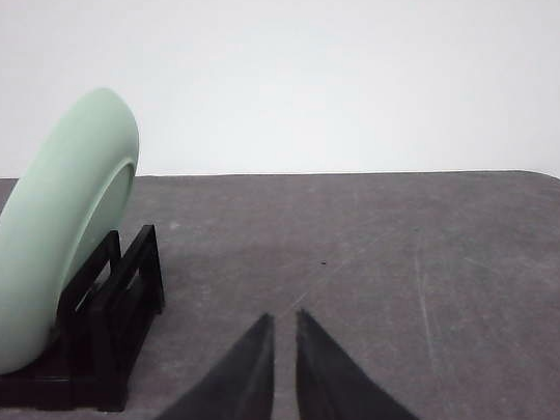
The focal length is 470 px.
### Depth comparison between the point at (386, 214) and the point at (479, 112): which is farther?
The point at (479, 112)

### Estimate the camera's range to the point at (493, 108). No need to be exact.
72 cm

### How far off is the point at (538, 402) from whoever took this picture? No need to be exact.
30 cm

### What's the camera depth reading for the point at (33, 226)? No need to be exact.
23 cm

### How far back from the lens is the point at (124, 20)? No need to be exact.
66 cm

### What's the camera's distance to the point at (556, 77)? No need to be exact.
70 cm

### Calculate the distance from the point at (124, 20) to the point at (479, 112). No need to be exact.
54 cm

